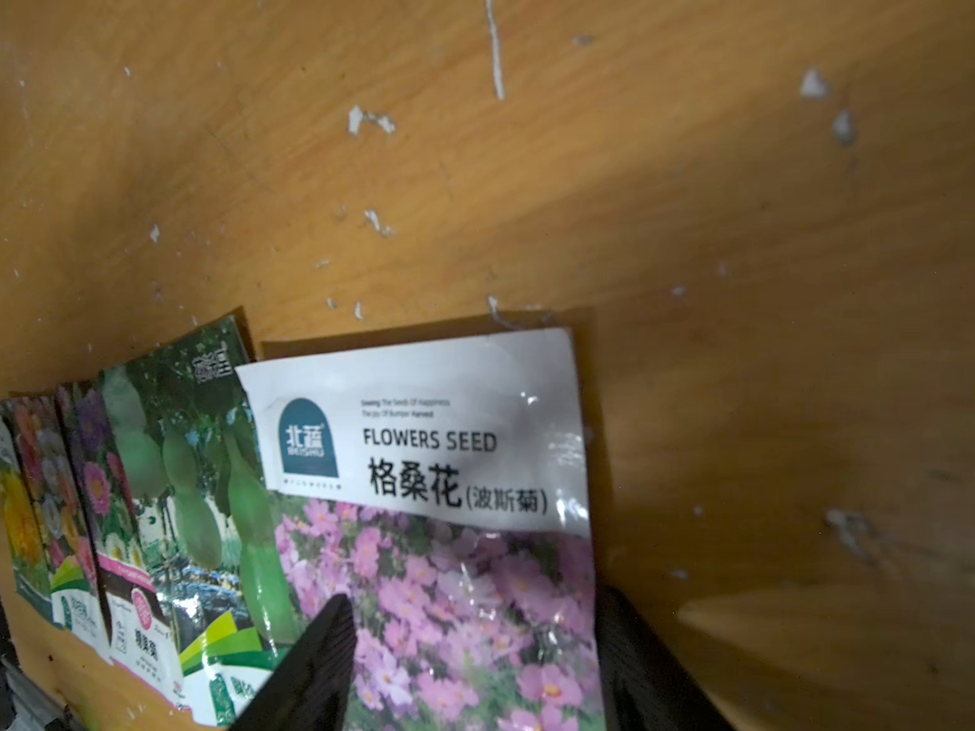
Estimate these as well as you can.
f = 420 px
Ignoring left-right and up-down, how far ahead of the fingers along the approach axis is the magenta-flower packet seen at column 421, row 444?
30 mm
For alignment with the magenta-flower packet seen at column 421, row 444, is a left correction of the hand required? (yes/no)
yes
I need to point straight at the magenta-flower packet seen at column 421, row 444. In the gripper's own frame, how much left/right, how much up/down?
12 mm left / 22 mm up
